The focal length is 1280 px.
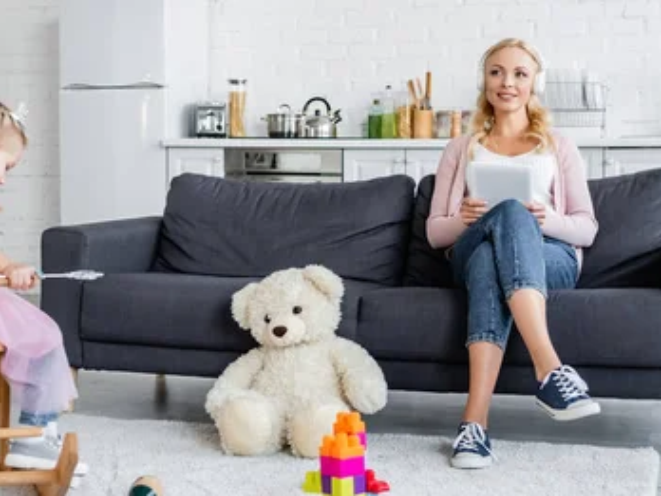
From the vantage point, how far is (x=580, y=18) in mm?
6279

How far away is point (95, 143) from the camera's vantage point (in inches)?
256

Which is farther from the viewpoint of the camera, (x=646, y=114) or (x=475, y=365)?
(x=646, y=114)

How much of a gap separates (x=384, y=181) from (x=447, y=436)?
968 mm

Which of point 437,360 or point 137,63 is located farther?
point 137,63

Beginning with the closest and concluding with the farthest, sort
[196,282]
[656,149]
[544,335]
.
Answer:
1. [544,335]
2. [196,282]
3. [656,149]

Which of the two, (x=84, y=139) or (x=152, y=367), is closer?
(x=152, y=367)

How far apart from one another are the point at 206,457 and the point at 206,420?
1.79ft

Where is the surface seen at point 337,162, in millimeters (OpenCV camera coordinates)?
(32, -412, 6141)

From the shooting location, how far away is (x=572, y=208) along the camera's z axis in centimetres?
359

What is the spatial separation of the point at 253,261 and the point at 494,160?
0.88m

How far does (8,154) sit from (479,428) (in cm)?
128

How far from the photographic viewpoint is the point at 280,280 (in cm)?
333

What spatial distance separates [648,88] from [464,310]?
327cm

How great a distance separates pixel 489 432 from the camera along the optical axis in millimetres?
3545

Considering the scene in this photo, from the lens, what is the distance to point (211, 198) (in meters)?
4.22

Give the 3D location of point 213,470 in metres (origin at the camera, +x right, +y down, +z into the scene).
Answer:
(-0.27, 0.52, 2.99)

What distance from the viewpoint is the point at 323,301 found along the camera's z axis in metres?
3.30

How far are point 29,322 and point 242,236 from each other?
55.8 inches

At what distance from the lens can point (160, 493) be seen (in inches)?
104

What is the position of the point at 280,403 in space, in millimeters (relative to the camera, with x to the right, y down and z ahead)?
(-126, 391, 3201)

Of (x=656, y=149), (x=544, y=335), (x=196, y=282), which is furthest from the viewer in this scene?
(x=656, y=149)

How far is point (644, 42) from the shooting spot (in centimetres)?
621
